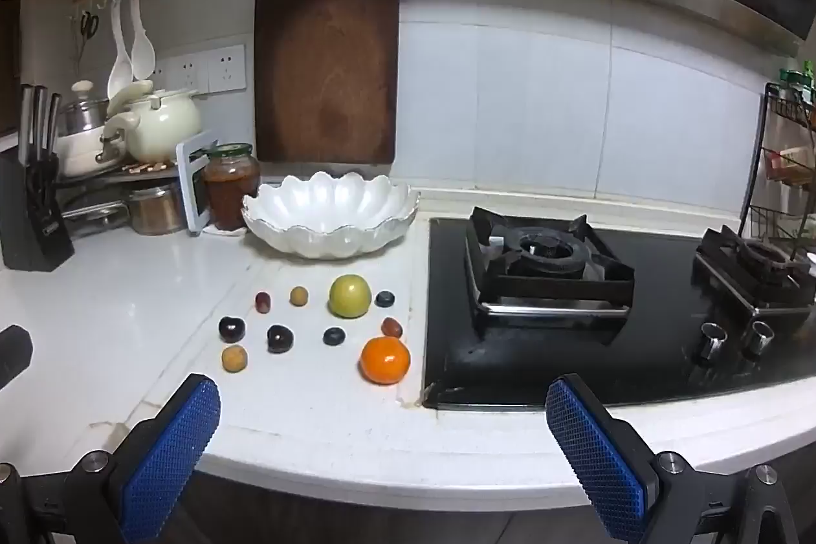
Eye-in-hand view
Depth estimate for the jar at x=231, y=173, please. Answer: Around 62.6 cm
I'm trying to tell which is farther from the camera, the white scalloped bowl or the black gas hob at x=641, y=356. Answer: The white scalloped bowl
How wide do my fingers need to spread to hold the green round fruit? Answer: Around 4.7 cm
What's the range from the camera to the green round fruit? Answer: Around 43.3 cm
